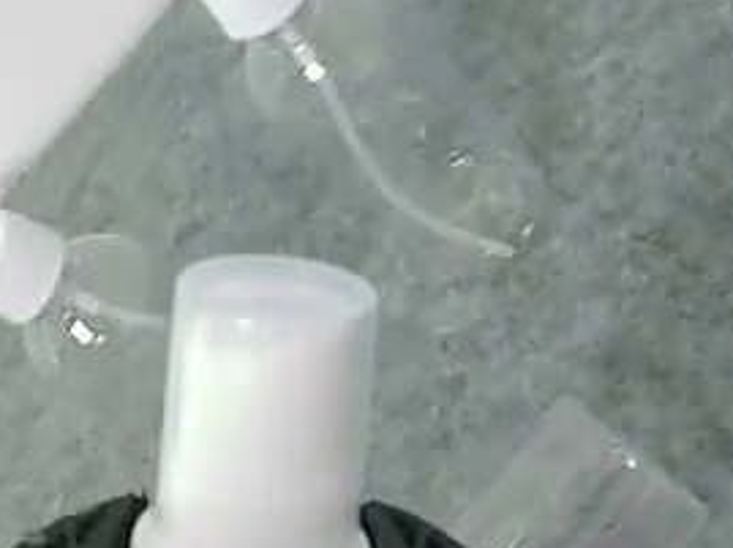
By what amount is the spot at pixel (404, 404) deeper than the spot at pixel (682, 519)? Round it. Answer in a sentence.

Subtracting the depth of the spot at pixel (682, 519) from that of the spot at pixel (404, 404) gives 2 inches.

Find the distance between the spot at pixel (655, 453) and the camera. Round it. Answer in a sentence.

The z-distance from the camera to the spot at pixel (655, 453) is 11 inches.

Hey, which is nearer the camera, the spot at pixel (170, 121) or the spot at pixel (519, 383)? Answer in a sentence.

Between the spot at pixel (170, 121) and the spot at pixel (519, 383), the one more in the foreground is the spot at pixel (519, 383).

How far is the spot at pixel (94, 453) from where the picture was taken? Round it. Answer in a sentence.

Looking through the camera, the spot at pixel (94, 453) is about 16 inches away.

